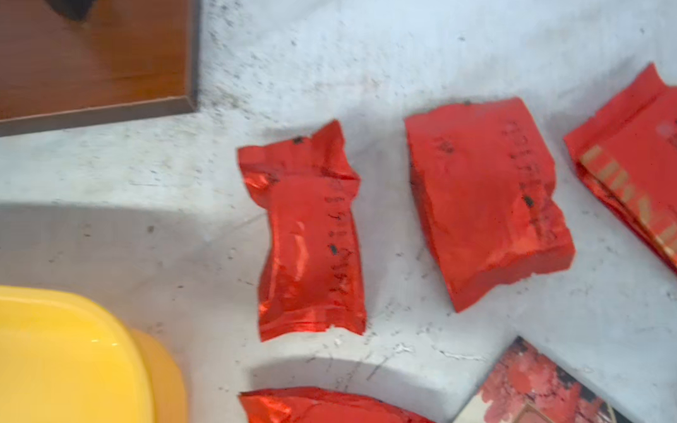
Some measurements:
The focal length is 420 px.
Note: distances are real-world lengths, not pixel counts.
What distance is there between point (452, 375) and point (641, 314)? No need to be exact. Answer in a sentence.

The 3D distance between point (452, 375) and point (641, 314) comes to 9 cm.

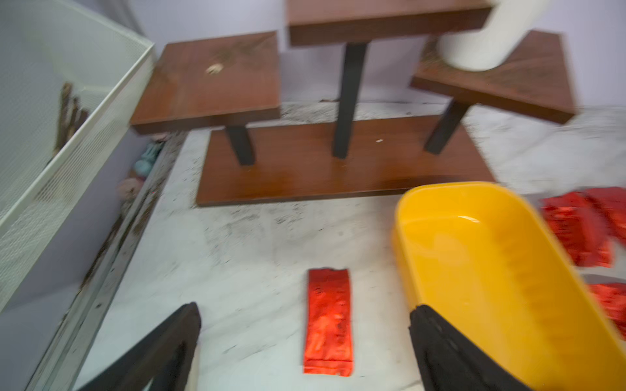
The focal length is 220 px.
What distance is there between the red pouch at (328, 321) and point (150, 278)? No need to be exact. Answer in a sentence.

The 3D distance between the red pouch at (328, 321) and point (150, 278) comes to 24 cm.

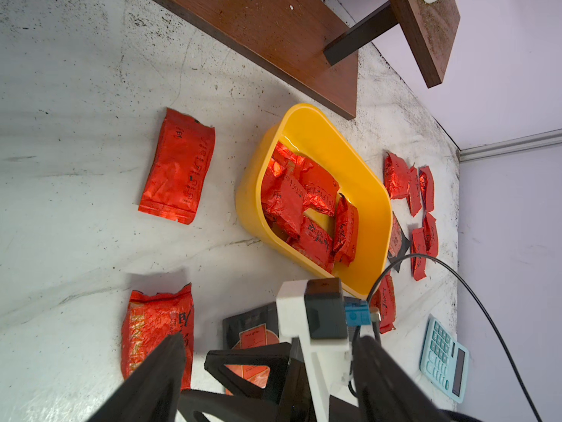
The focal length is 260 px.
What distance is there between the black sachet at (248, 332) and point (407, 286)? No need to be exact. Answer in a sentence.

The 3D distance between the black sachet at (248, 332) and point (407, 286) comes to 41 cm.

